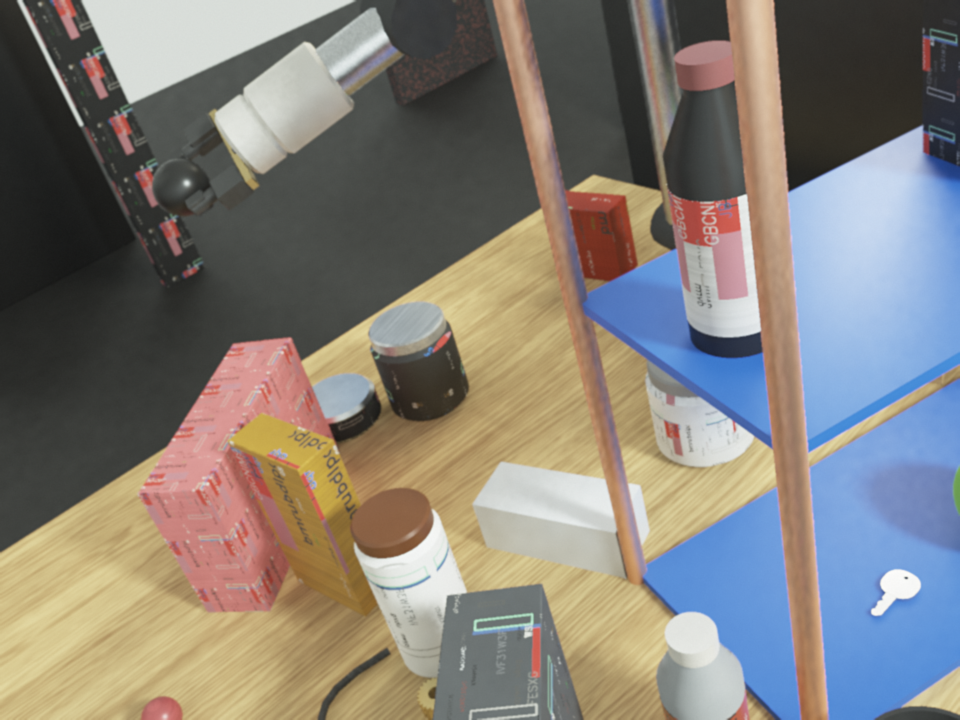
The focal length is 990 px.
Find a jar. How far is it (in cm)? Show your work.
Location: (418, 361)
Edges: (399, 305), (436, 417)
Size in the image = √((436 - 399)² + (417 - 305)²) = 118 px
Actual size ≈ 12.3 cm
Depth = focal length × actual size / size in the image = 990 × 12.3 / 118 = 103.2 cm
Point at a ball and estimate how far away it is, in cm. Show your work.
Location: (178, 185)
Edges: (164, 209), (193, 162)
Size in the image = √((193 - 164)² + (209 - 162)²) = 55 px
Actual size ≈ 4.1 cm
Depth = focal length × actual size / size in the image = 990 × 4.1 / 55 = 73.8 cm
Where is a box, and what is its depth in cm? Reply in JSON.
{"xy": [216, 486], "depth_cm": 80.1}
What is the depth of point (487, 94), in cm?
362.7
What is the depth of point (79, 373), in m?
2.646
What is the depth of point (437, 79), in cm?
380.6
